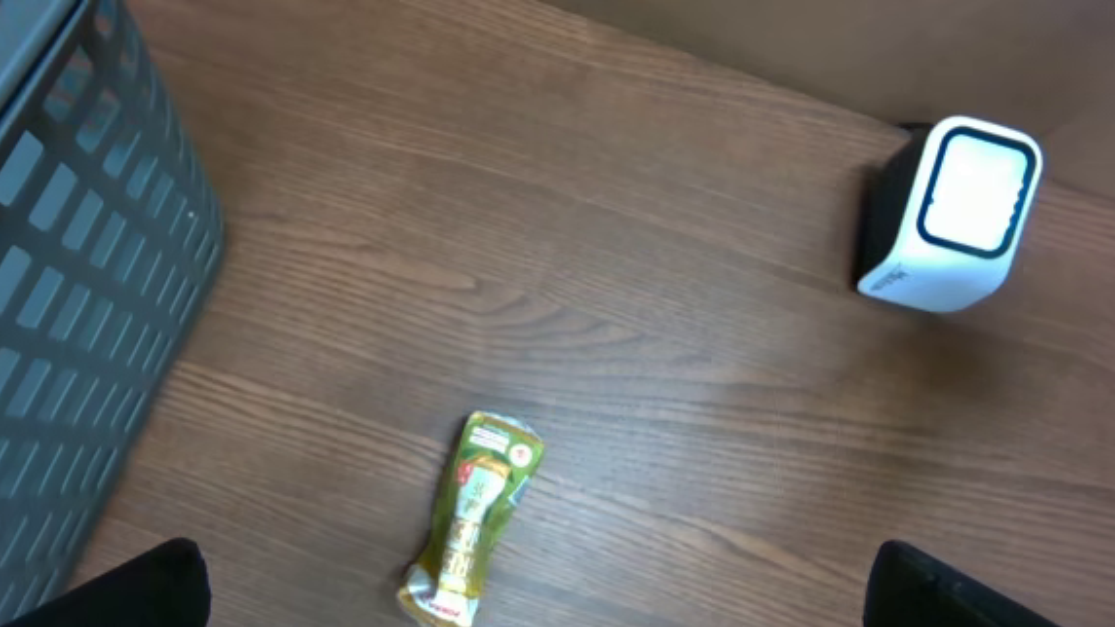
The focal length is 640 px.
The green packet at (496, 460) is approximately 1.8 inches in width.
